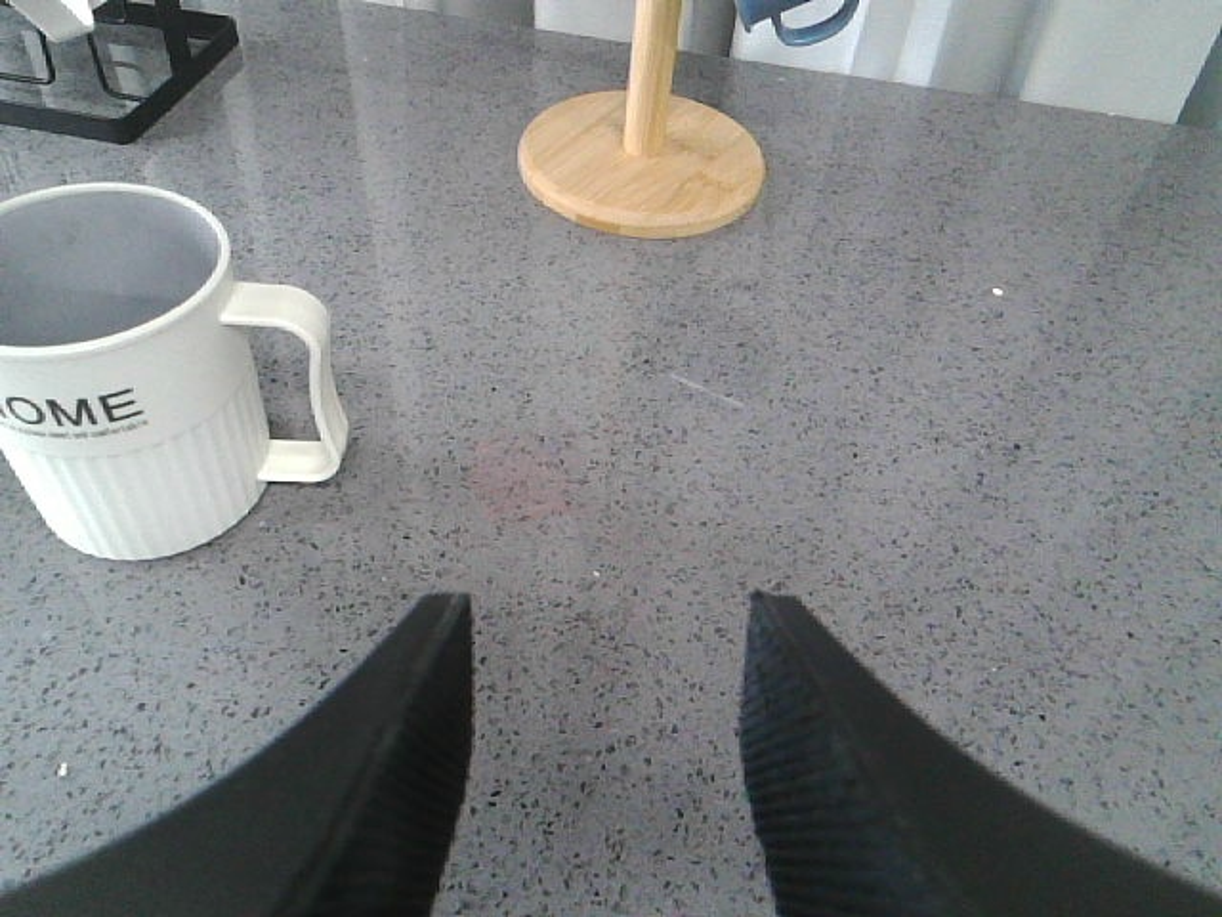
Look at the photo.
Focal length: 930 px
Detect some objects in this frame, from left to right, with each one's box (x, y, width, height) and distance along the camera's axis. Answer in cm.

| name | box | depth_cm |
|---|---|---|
| white mug | [0, 183, 348, 377] | 26.7 |
| black dish rack | [0, 0, 239, 143] | 54.0 |
| wooden mug holder | [517, 0, 249, 239] | 48.4 |

